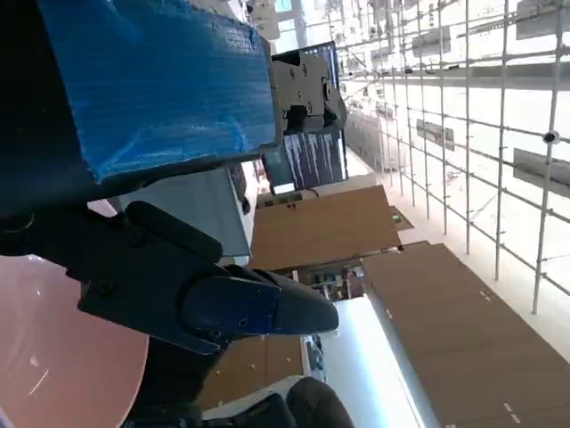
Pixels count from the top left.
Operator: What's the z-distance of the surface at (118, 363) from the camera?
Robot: 313 millimeters
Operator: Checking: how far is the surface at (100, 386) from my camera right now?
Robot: 291 millimeters
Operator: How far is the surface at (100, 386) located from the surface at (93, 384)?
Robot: 5 millimeters
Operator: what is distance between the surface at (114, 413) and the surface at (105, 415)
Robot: 6 millimeters
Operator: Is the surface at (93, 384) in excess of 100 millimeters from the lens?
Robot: Yes
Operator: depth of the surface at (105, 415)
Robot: 272 millimeters
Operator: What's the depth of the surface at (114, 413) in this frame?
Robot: 275 millimeters
